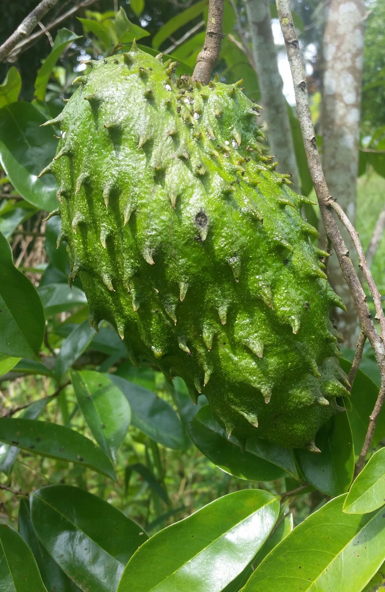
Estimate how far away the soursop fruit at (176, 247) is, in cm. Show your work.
Endpoints: (135, 45), (263, 439)
Physical size ≈ 19.8 cm
Size in the image = √((263 - 135)² + (439 - 45)²) = 414 px
Focal length ≈ 510 px
Distance = focal length × physical size / size in the image = 510 × 19.8 / 414 = 24.4 cm
